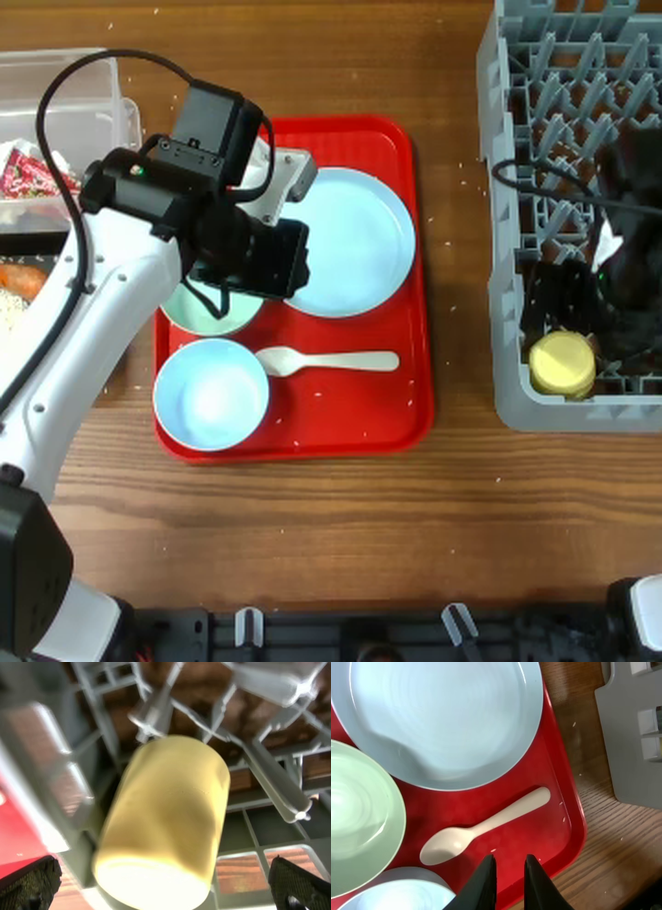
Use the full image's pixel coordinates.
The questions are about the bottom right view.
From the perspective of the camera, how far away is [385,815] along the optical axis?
21.6cm

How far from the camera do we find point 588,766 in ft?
0.94

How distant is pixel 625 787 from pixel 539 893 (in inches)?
10.90

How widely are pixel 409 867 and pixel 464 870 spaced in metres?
0.06

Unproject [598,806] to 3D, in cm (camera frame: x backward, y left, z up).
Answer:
(-30.3, -14.3, -2.8)

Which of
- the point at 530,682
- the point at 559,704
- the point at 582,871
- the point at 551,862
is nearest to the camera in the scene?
the point at 530,682

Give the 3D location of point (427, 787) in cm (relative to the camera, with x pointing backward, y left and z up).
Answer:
(-20.4, 6.1, -0.2)

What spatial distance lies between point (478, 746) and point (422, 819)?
0.09m

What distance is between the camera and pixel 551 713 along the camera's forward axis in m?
0.24

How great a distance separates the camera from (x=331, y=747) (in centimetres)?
17.6

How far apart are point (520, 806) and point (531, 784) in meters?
0.03

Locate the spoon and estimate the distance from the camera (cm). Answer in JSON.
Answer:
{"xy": [484, 827], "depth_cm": 24.5}

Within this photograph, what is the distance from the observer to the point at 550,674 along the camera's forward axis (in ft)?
0.82

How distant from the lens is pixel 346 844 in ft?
0.69

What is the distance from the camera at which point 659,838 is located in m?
0.36

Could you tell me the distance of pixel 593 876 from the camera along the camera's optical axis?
322 mm

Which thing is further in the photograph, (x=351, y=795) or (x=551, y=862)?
(x=551, y=862)

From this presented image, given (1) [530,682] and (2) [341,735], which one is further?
(1) [530,682]
